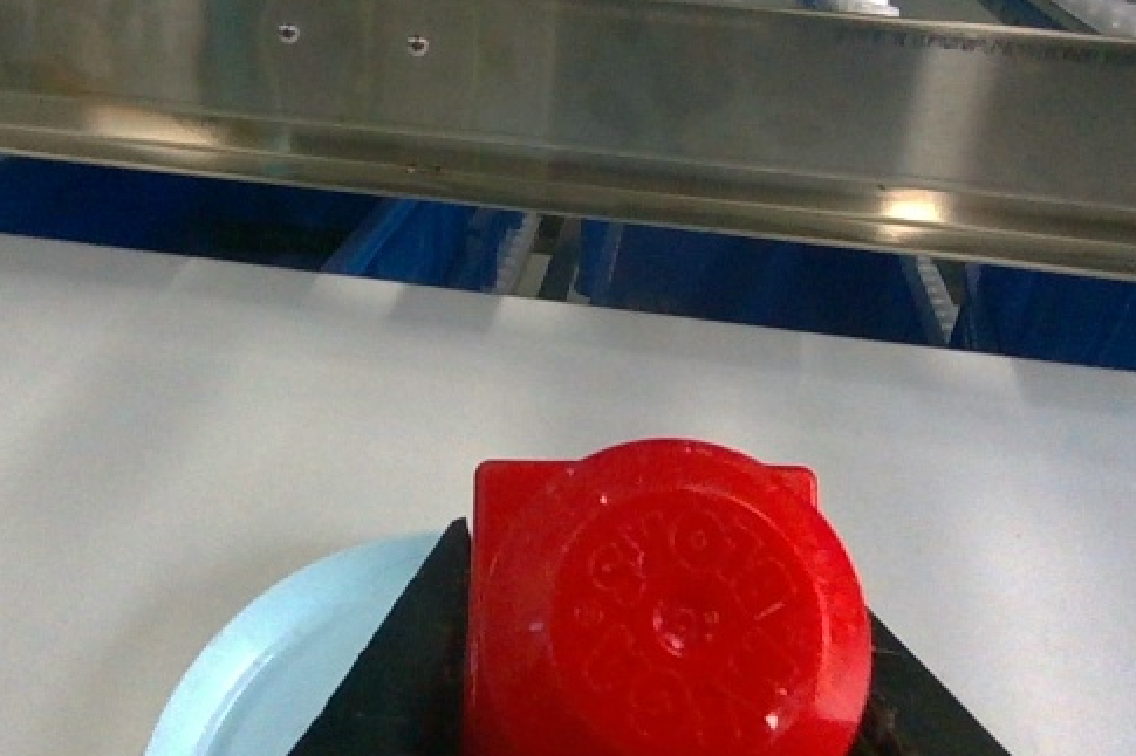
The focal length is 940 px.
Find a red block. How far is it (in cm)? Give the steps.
Location: (671, 644)
Edges: (470, 635), (870, 654)
Apparent size = sqrt((870 - 470)^2 + (654 - 635)^2) = 400 px
Physical size: about 3.0 cm
Depth = focal length * physical size / apparent size = 940 * 3.0 / 400 = 7.0 cm
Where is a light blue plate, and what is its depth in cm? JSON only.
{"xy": [265, 675], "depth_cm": 33.4}
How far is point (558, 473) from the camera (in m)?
0.082
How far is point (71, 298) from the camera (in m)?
0.504
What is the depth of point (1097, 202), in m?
0.387
